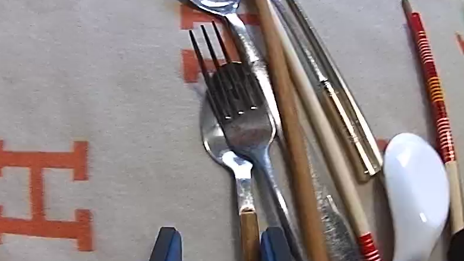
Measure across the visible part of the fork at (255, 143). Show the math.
Real size ≈ 1.6 cm
Edges: (236, 152), (274, 135)
Size in pixels = sqrt((274 - 236)^2 + (152 - 135)^2) = 42 px
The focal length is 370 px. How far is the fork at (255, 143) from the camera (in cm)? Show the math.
Distance from the camera = focal length * real size / size in pixels = 370 * 1.6 / 42 = 14.1 cm
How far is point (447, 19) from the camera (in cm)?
19.2
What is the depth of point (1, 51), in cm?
14.4
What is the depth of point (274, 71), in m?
0.150
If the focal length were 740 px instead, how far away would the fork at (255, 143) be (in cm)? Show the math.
Distance from the camera = focal length * real size / size in pixels = 740 * 1.6 / 42 = 28.2 cm
